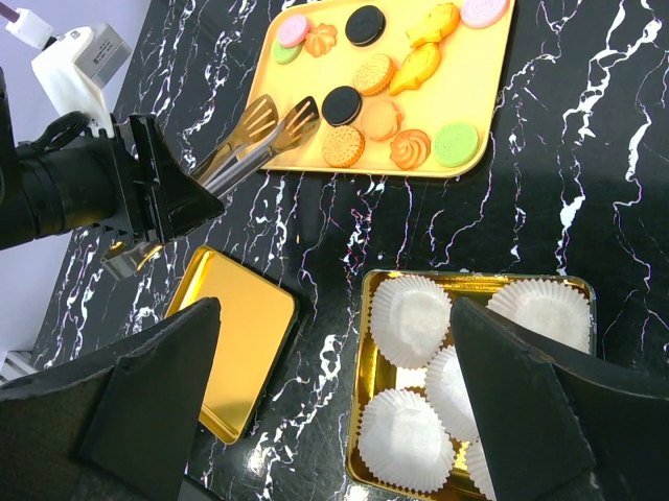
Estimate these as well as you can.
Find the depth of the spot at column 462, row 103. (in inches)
I'd estimate 15.5 inches.
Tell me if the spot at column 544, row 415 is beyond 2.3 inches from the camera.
Yes.
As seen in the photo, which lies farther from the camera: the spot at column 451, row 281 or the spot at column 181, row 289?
The spot at column 181, row 289, by depth.
